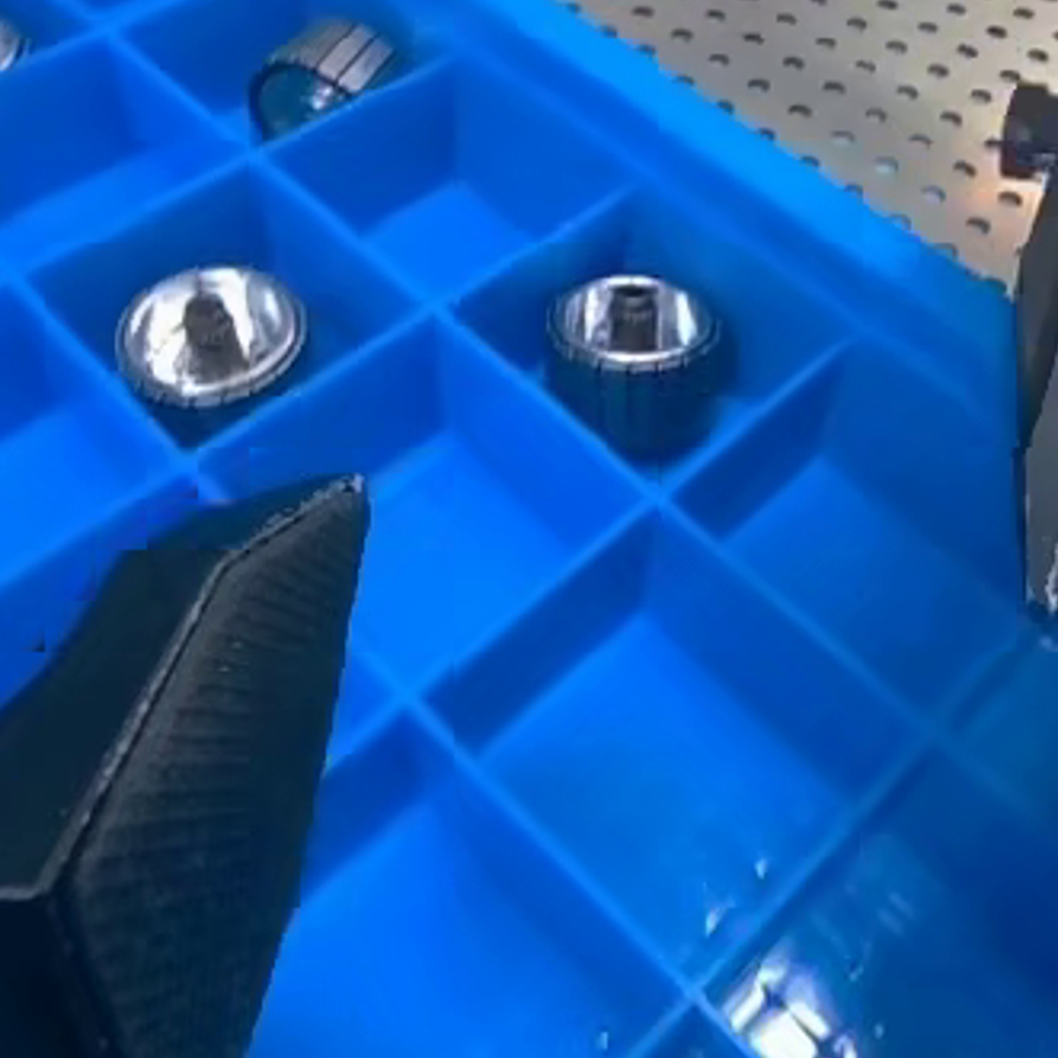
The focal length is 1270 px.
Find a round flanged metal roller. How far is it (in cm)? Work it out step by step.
Position in the image: (634, 346)
Opposite edges: (548, 367), (720, 367)
Apparent size = 720 - 548 = 172 px
Physical size: about 3.2 cm
Distance from the camera = focal length * physical size / apparent size = 1270 * 3.2 / 172 = 23.6 cm
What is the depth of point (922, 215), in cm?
31.2
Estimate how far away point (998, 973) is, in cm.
18.5
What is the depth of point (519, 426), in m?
0.223
